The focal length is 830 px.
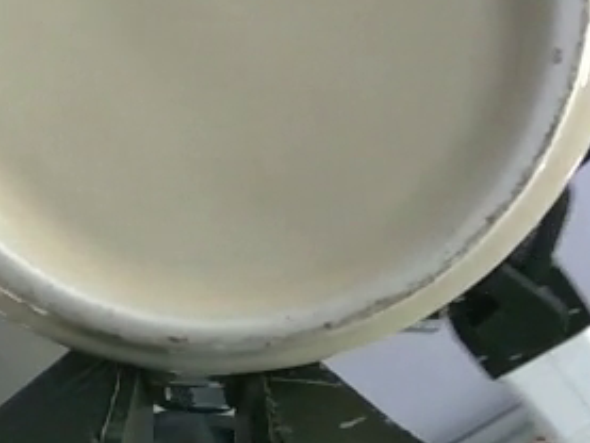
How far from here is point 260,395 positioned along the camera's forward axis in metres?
0.094

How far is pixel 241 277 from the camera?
9.1 centimetres

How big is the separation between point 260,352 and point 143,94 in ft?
0.105

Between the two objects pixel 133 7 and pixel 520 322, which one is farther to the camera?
pixel 520 322

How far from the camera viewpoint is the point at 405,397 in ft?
2.742

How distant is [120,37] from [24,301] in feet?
0.104

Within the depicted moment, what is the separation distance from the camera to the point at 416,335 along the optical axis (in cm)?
81.2

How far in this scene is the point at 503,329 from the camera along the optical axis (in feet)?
1.304

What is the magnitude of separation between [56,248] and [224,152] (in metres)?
0.021

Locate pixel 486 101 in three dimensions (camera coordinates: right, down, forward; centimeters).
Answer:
(1.9, -1.2, 8.6)

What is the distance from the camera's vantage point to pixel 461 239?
0.291ft

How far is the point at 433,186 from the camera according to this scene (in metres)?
0.089

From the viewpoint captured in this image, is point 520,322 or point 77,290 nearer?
point 77,290

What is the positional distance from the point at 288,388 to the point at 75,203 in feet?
0.104

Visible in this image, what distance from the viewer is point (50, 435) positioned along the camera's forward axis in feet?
0.257

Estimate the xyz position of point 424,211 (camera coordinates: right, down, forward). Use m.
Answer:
(0.013, -0.001, 0.089)

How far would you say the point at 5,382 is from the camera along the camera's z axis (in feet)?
1.914

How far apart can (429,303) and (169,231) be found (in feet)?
0.096

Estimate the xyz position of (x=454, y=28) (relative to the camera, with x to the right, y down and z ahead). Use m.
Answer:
(0.015, -0.019, 0.082)

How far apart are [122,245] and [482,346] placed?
0.337 meters
